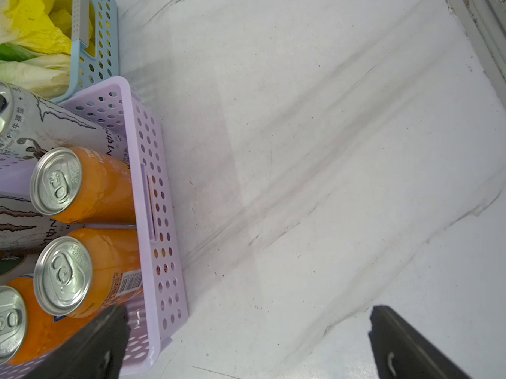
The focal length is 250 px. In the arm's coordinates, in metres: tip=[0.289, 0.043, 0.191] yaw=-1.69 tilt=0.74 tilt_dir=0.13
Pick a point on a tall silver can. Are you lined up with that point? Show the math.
Tall silver can: at (17, 125)
Going straight down, the gripper lands at: (289, 272)
Gap right in the image ≈ -0.200 m
Gap up in the image ≈ 0.111 m
Image right, in the arm's axes = (cos(yaw), sin(yaw)) = (cos(-1.69), sin(-1.69)) = (-0.119, -0.993)
Image up, in the arm's axes = (-sin(yaw), cos(yaw)) = (0.993, -0.119)
Move = gap right * image right + gap up * image up = -0.200 * (-0.119, -0.993) + 0.111 * (0.993, -0.119) = (0.134, 0.185) m
New position = tip + move = (0.289, 0.043) + (0.134, 0.185) = (0.423, 0.228) m
Length of the move = sqrt(0.134^2 + 0.185^2) = 0.228 m
Lined up (within 0.02 m)? 0.228 >= 0.02, so no
